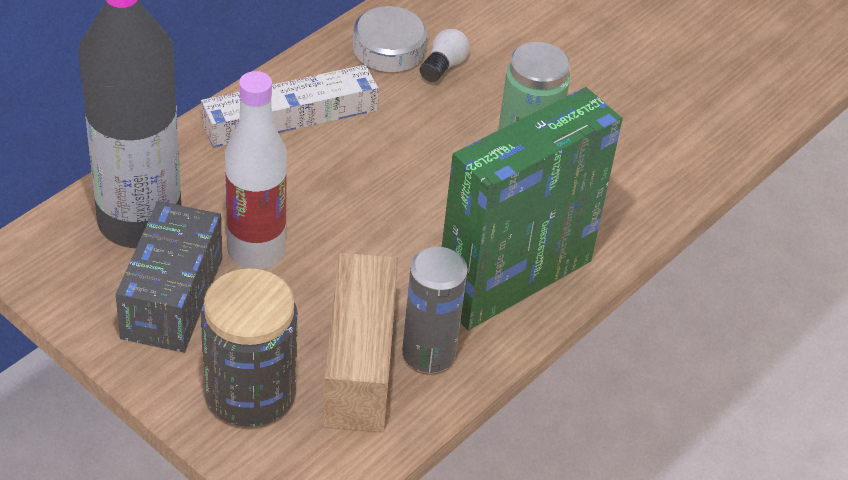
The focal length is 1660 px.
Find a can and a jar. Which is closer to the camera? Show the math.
Can: at (389, 39), depth: about 190.2 cm
Jar: at (249, 347), depth: about 147.8 cm
Compare the depths: 147.8 < 190.2
Answer: jar
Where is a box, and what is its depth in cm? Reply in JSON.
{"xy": [530, 201], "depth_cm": 157.7}
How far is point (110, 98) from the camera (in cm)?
155.5
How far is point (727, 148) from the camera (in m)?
1.871
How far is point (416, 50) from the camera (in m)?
1.903
